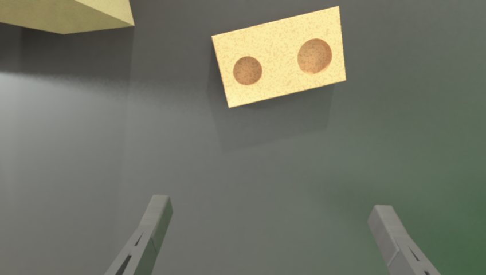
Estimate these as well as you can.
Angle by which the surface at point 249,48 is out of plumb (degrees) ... 90
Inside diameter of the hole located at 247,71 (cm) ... 1.8
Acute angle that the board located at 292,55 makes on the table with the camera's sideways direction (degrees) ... 13
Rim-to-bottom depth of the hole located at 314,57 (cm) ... 0.9
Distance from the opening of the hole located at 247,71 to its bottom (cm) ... 1.0
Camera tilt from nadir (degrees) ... 17
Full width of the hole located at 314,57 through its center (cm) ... 2.2
